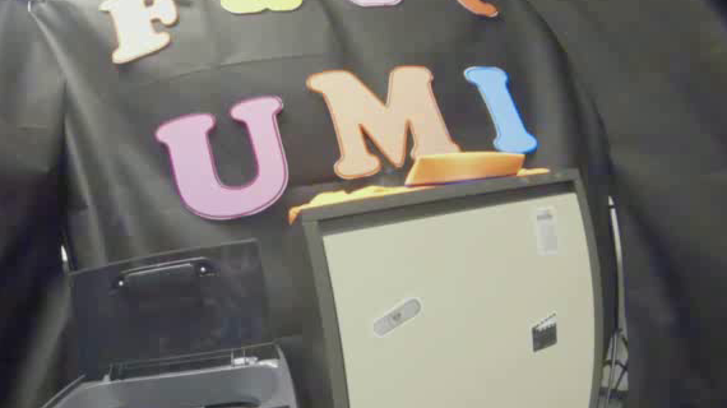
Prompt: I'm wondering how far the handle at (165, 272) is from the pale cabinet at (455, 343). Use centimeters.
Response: roughly 46.1 cm

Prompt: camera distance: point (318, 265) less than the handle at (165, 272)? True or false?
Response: true

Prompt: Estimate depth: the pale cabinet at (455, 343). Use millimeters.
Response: roughly 418 mm

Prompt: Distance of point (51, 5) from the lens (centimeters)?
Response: roughly 85.2 cm

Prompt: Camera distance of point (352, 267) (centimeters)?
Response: roughly 39.9 cm

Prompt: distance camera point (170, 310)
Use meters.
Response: roughly 0.601 m

